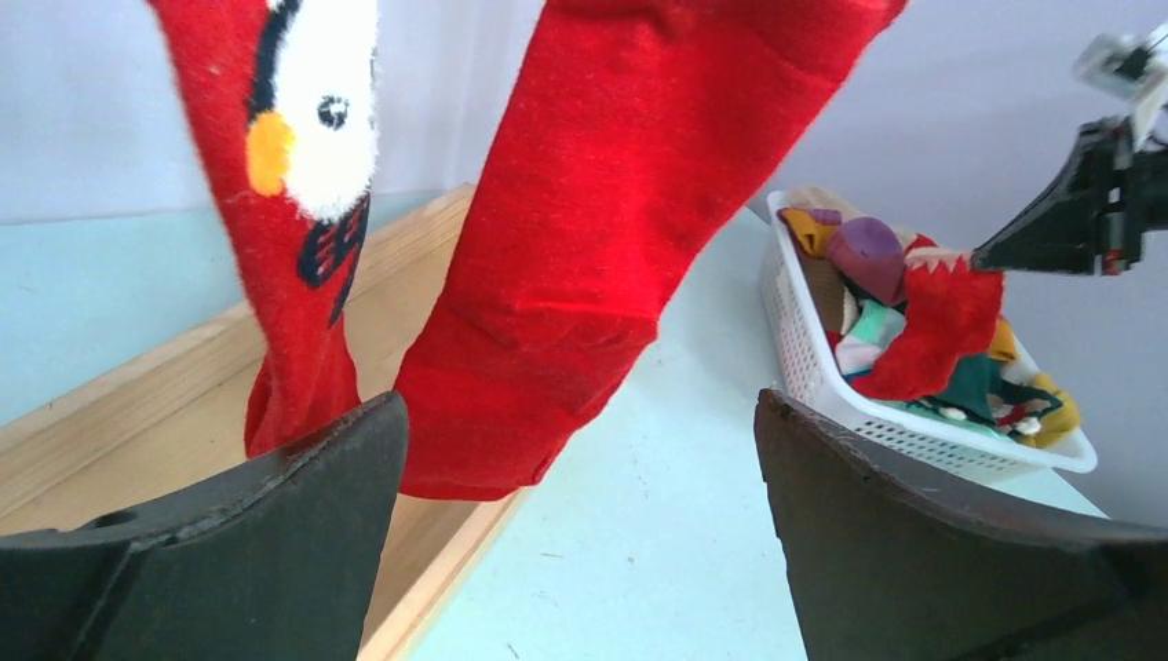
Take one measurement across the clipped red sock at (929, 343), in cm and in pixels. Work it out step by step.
True size ≈ 13.1 cm
Edges: (905, 400), (967, 257)
Apparent size = √((967 − 905)² + (400 − 257)²) = 156 px
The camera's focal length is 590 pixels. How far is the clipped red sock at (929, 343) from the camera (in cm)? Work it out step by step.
Depth = focal length × true size / apparent size = 590 × 13.1 / 156 = 49.5 cm
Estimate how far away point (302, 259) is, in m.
0.103
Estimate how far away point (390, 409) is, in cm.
13.6
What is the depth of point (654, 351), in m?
0.589
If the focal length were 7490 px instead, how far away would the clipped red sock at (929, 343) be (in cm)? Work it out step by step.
Depth = focal length × true size / apparent size = 7490 × 13.1 / 156 = 629.0 cm
